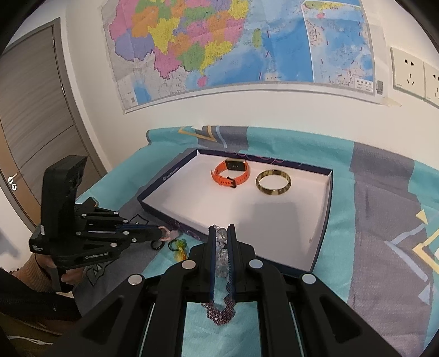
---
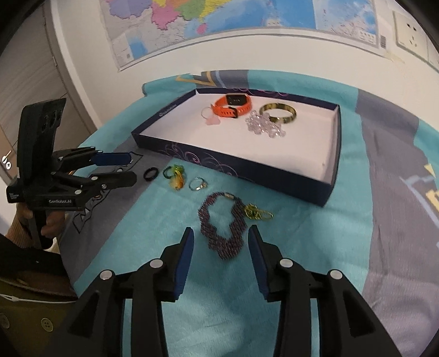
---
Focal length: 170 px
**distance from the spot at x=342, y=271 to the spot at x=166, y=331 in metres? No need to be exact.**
0.15

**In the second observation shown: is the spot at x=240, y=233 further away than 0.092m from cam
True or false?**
true

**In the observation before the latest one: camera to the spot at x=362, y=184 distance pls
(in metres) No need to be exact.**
0.23

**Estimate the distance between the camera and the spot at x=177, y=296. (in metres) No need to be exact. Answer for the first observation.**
0.05

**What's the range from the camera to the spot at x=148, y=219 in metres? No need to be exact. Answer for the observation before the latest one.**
0.29

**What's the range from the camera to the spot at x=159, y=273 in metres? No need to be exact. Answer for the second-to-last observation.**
0.20

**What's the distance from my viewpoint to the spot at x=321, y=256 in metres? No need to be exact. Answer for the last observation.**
0.11

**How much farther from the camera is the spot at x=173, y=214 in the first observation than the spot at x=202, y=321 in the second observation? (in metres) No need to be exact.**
0.19

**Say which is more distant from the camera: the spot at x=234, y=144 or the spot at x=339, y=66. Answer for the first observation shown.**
spot at x=234, y=144

